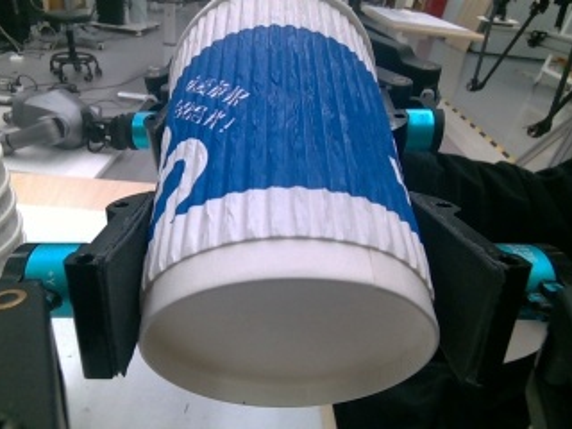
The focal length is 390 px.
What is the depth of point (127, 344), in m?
0.08
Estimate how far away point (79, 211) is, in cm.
53.6
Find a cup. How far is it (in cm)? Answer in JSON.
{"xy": [288, 324], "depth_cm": 7.4}
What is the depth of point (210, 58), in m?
0.10
